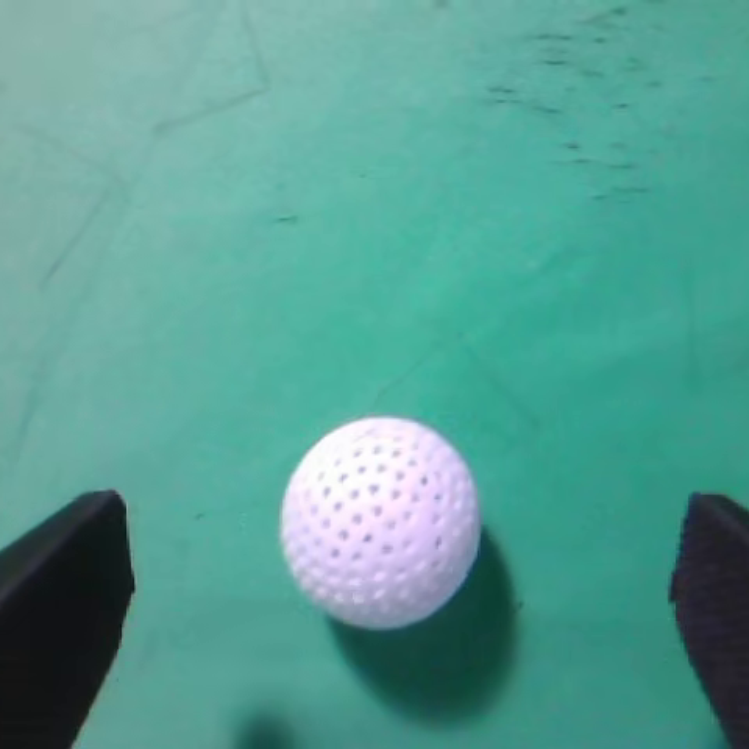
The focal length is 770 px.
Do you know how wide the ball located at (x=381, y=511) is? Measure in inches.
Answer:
About 1.5 in.
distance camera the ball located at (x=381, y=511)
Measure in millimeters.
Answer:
About 139 mm.
